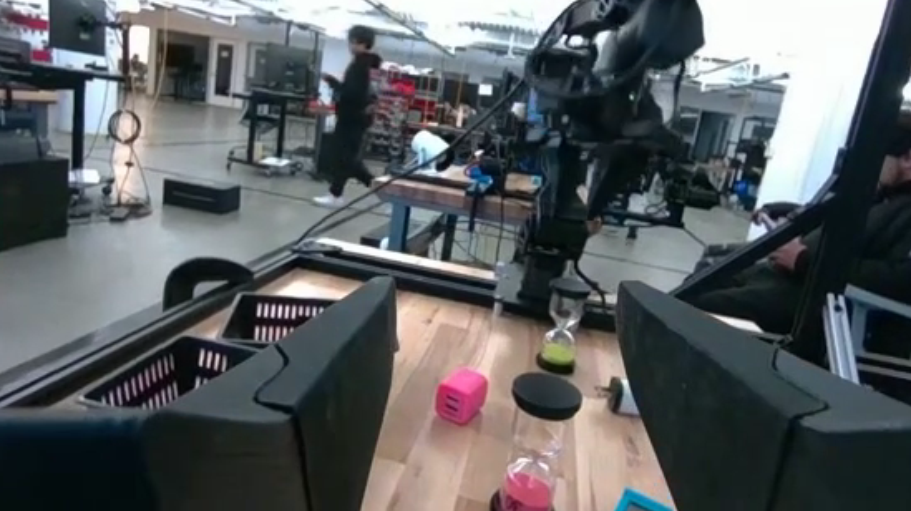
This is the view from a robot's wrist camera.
For the fingers to point straight at the black cap at (548, 397), how much horizontal and vertical travel is needed?
Answer: 46 millimeters to the right and 167 millimeters down.
Move the end effector until it points at the pink block at (463, 387) — how far in each direction, sideways and vertical?
Answer: 7 millimeters to the left and 244 millimeters down, then it's aligned.
Find the depth of the black cap at (548, 397).
Answer: 342 millimeters.
If the end effector travels 200 millimeters straight along where it's pointed, does it stop short of the pink block at (463, 387)? Return a boolean.
Answer: True
